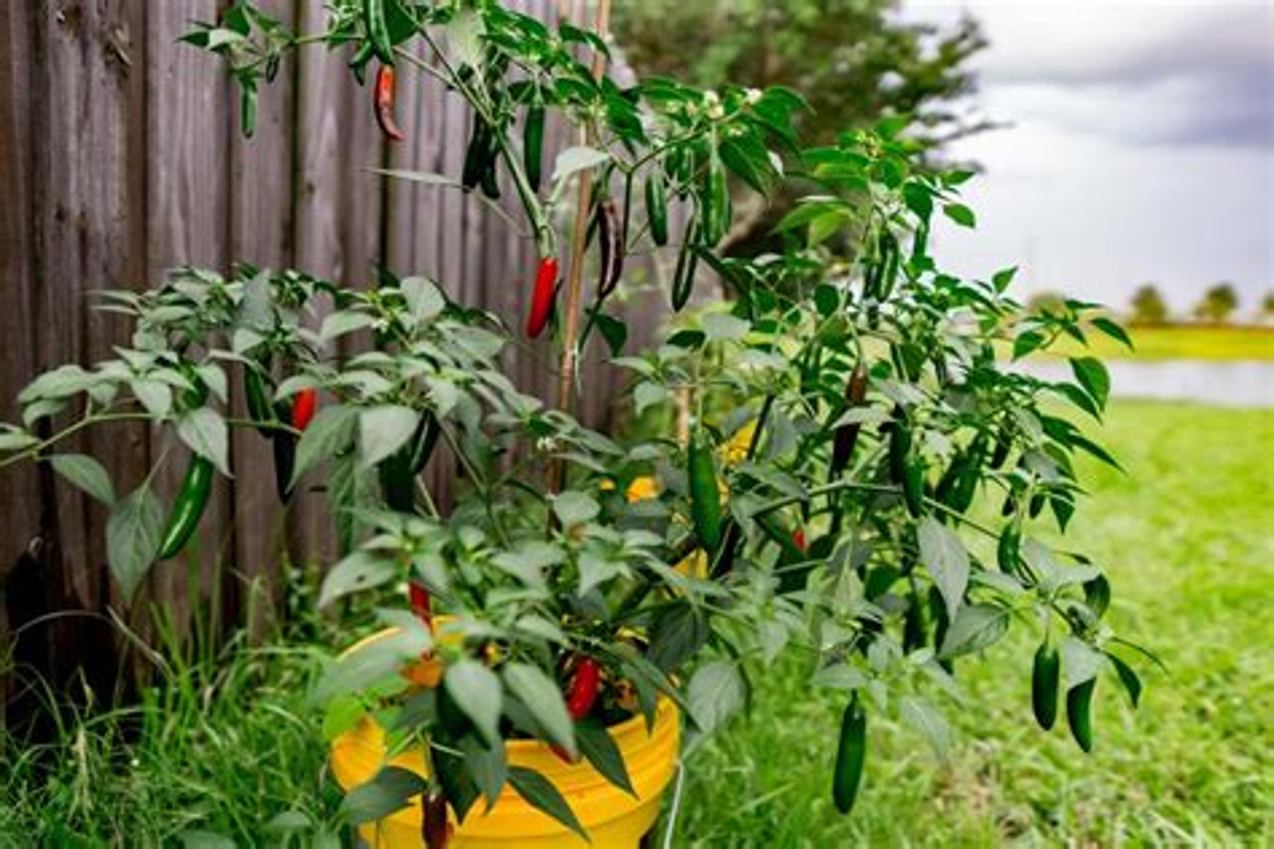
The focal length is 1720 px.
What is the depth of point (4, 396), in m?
1.508
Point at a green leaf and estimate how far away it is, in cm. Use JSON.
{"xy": [135, 538], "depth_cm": 115.7}
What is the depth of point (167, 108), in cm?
166.5
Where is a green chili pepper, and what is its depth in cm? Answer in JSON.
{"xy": [705, 493], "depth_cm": 124.9}
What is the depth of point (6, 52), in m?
1.472
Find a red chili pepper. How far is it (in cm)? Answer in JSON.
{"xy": [544, 296], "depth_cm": 137.3}
